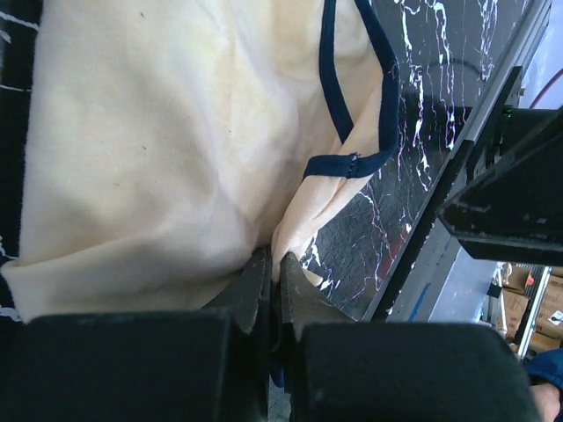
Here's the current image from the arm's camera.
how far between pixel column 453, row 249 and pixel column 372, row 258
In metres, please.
Around 0.215 m.
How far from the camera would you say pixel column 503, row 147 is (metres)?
Estimated at 0.417 m.
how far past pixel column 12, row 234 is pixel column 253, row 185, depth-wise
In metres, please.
Roughly 0.054 m farther from the camera.
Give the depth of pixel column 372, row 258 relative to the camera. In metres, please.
Close to 0.251 m.
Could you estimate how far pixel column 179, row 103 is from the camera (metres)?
Looks like 0.102 m.
